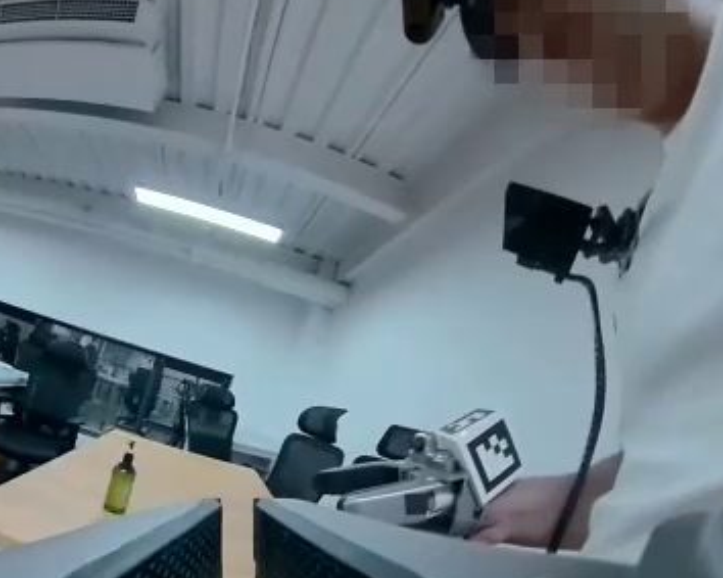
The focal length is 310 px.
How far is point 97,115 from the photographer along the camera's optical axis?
132.8 cm

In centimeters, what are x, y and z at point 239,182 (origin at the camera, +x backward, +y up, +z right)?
(-227.4, 86.0, -88.5)

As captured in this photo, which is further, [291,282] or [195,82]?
[291,282]

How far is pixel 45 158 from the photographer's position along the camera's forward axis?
5.961 feet

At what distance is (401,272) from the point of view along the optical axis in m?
2.11

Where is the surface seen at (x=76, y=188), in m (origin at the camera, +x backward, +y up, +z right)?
(-2.214, 1.186, -2.670)

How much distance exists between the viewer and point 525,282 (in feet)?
4.11

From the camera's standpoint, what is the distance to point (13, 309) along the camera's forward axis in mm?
1879

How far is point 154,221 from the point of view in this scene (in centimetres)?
231.3

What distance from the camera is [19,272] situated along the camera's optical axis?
1883 millimetres

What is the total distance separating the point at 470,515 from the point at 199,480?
3.068 ft

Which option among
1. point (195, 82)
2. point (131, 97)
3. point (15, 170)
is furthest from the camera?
point (15, 170)

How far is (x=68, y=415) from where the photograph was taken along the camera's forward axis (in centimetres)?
111.0

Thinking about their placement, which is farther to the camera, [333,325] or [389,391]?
[333,325]

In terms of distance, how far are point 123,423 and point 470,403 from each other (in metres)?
2.96

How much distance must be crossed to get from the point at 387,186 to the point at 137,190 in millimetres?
1570

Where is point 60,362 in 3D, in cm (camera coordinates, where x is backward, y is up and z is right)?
(-119.1, -36.6, -172.1)

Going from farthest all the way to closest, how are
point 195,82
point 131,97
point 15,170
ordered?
point 15,170 → point 195,82 → point 131,97

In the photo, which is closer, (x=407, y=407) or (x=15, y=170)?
(x=407, y=407)

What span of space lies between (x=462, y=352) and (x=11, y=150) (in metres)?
3.90

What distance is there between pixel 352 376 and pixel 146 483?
166.9cm

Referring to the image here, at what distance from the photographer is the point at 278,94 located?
5.285ft

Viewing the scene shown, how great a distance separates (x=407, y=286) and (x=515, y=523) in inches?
69.90
